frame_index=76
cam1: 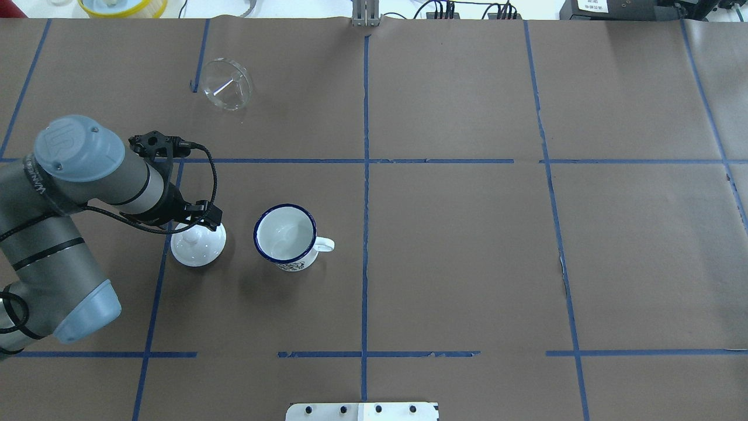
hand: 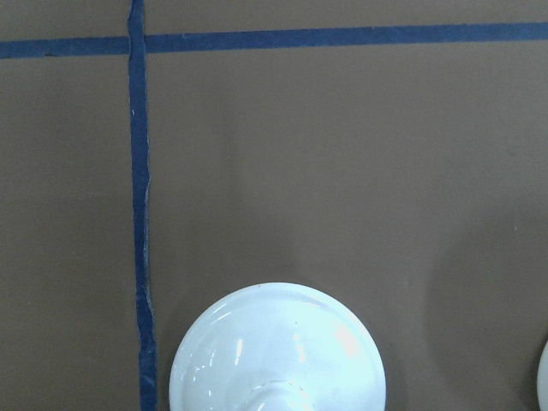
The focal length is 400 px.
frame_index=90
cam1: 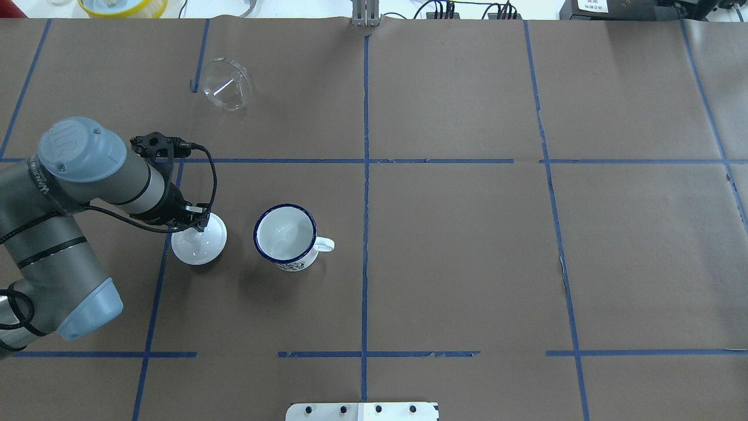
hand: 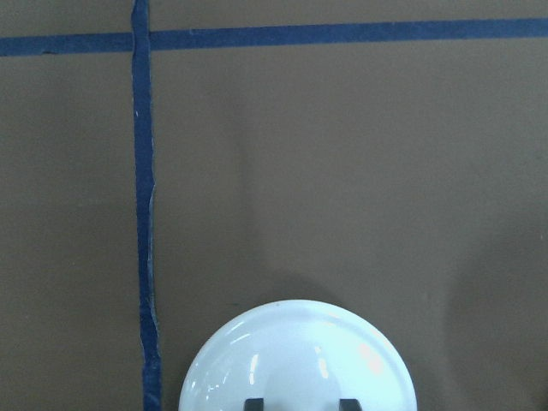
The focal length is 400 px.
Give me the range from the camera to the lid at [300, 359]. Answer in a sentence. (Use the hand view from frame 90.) I'd estimate 179 mm.
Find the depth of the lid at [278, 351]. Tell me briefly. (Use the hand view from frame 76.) Roughly 195 mm from the viewpoint.
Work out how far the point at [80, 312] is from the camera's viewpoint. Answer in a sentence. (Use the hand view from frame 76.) I'd estimate 209 mm.
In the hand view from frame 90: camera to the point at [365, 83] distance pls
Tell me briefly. 198 mm from the camera.
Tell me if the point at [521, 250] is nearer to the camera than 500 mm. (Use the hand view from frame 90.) Yes
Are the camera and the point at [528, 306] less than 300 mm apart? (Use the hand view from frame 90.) Yes
